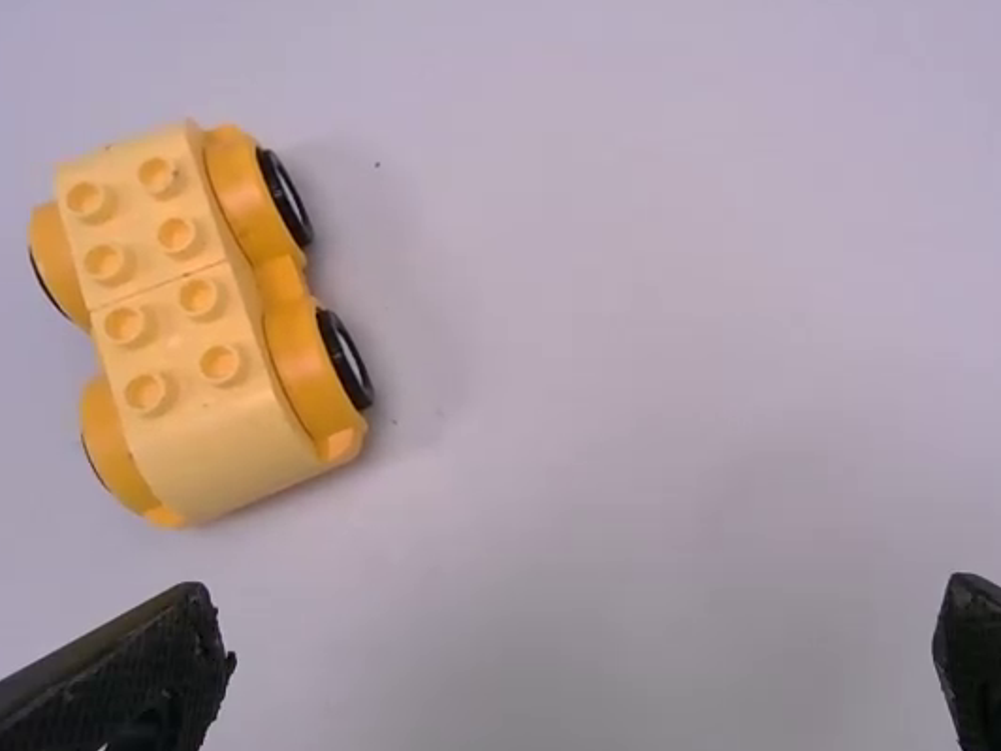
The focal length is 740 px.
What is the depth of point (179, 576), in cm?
18.0
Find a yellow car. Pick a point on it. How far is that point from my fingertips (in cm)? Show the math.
Where the fingertips would meet: pixel (579, 621), depth ~ 9.5 cm
Yellow car: pixel (192, 324), depth ~ 15.7 cm
Forward = object depth - fingertip depth = 15.7 - 9.5 = 6.2 cm
Right of the fingertips ~ -8.2 cm
Down from the fingertips ~ -4.0 cm
Total distance = sqrt(forward**2 + right**2 + down**2) = sqrt(6.2**2 + (-8.2)**2 + (-4.0)**2) = 11.0 cm
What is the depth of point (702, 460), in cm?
19.3
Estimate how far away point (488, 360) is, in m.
0.20
